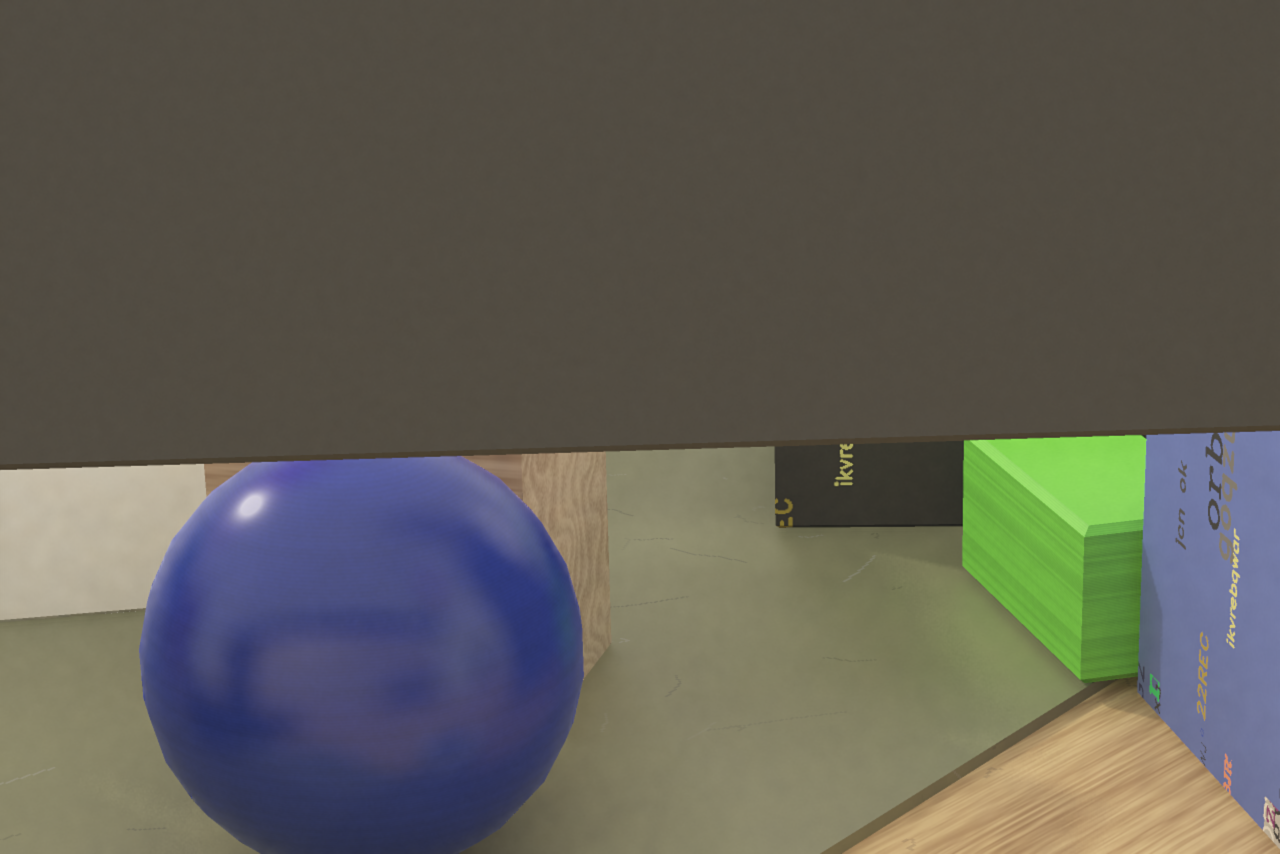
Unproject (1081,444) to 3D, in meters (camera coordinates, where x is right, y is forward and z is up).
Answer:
(0.083, 0.508, -0.003)

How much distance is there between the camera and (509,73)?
27.7 centimetres

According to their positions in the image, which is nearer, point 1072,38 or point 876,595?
point 1072,38

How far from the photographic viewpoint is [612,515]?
1.848 ft

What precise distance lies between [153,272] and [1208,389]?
0.11m

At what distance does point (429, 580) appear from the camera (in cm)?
38.3

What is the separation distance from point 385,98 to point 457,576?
12.0 cm

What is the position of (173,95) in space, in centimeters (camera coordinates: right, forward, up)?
(-4.8, 27.7, 3.4)

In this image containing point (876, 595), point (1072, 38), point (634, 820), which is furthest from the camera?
point (876, 595)

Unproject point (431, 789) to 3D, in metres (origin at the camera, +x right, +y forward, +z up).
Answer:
(-0.030, 0.385, -0.051)

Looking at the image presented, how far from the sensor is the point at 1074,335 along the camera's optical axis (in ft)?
0.94

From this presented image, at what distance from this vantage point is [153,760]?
455 mm

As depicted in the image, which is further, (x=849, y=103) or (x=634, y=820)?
(x=634, y=820)

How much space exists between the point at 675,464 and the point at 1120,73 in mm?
320

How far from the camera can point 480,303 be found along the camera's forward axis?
28.5 centimetres

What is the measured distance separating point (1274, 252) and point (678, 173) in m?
0.06

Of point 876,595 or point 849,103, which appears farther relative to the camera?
point 876,595

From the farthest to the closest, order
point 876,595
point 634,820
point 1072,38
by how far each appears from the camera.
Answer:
point 876,595, point 634,820, point 1072,38

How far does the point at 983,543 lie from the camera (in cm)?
51.4

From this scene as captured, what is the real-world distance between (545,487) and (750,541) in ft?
0.33

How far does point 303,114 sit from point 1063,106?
0.08 m

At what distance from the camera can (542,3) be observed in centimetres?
27.5

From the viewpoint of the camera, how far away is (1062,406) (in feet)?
0.95
